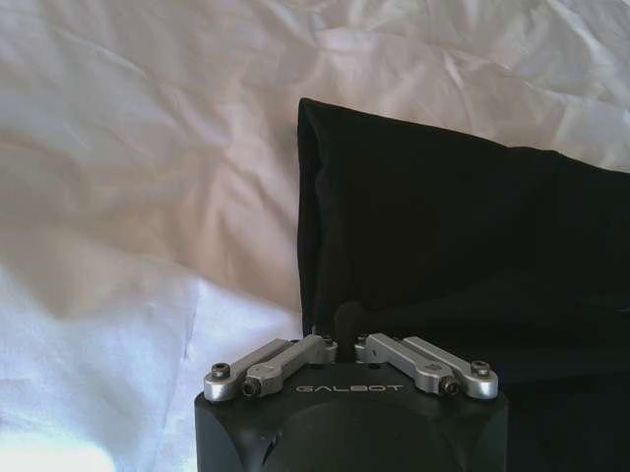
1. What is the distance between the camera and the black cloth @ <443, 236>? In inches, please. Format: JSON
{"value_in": 12.0}
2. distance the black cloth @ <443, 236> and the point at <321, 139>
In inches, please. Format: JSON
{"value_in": 4.9}
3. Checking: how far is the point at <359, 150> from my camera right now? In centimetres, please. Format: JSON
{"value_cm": 32.2}
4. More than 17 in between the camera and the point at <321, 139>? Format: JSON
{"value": false}
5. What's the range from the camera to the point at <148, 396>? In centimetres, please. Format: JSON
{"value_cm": 20.0}
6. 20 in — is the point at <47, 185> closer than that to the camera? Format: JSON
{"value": true}
